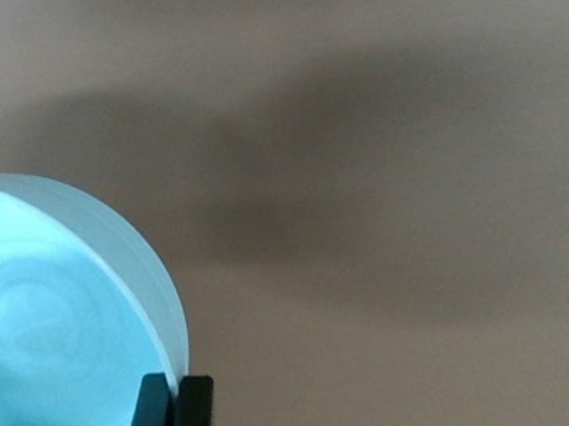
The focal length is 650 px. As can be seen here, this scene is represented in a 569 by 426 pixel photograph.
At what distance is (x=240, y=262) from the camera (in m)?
0.30

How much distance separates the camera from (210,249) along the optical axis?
30.4cm

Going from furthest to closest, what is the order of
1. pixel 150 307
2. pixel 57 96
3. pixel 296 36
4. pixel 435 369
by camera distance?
pixel 435 369
pixel 57 96
pixel 296 36
pixel 150 307

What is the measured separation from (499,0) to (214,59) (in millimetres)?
110

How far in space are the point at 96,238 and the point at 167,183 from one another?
14.1 centimetres

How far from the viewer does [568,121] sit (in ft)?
0.83

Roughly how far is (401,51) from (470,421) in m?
0.18

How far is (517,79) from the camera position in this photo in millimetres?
250

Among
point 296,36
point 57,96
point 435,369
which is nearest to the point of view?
point 296,36

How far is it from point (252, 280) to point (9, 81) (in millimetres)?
145

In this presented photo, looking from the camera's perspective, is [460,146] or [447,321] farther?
[447,321]

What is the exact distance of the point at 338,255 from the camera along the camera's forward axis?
11.61 inches

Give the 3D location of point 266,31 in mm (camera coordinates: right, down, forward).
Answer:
(-8, -73, 255)

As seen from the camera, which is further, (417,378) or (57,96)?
(417,378)

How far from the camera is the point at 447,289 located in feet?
0.96

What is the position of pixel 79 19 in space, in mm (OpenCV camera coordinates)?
(-87, -82, 265)

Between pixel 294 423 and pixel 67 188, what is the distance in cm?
21.1

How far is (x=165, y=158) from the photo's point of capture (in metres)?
0.29

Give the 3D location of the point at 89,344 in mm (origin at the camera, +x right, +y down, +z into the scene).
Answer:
(-66, 44, 217)

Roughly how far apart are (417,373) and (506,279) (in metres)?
0.06

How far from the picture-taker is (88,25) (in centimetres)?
26.6

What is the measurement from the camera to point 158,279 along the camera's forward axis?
0.565 feet

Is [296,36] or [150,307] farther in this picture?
[296,36]
